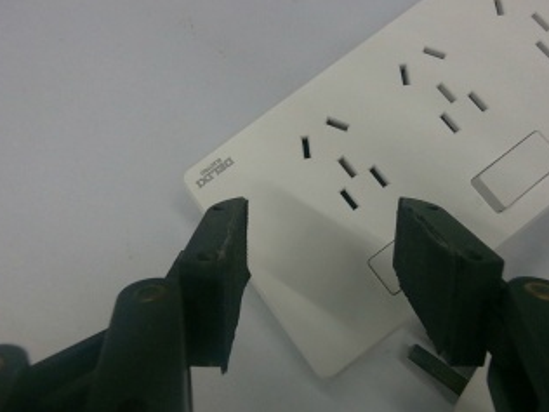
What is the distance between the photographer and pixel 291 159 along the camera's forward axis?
5.06 inches

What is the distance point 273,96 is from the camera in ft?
0.530

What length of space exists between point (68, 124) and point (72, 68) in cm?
2.7

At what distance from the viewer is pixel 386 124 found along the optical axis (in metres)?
0.127

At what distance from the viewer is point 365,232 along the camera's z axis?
122 millimetres

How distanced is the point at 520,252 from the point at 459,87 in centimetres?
6.7

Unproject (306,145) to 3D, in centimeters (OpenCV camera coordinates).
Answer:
(1.1, -2.1, 13.0)

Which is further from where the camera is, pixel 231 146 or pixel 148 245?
pixel 148 245

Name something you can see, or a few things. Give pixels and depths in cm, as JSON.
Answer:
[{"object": "white power strip", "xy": [442, 127], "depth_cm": 12.5}, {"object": "rocker switch", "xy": [518, 171], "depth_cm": 11.9}]

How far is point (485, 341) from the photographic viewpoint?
7.0 centimetres

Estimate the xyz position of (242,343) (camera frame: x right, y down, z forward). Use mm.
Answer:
(-12, 52, 144)

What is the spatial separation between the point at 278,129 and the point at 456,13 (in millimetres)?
77

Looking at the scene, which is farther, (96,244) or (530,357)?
(96,244)

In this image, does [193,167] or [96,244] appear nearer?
[193,167]

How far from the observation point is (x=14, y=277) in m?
0.158

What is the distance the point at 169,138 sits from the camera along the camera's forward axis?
0.534 feet

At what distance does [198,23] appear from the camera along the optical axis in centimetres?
17.2

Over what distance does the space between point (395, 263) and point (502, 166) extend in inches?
1.93
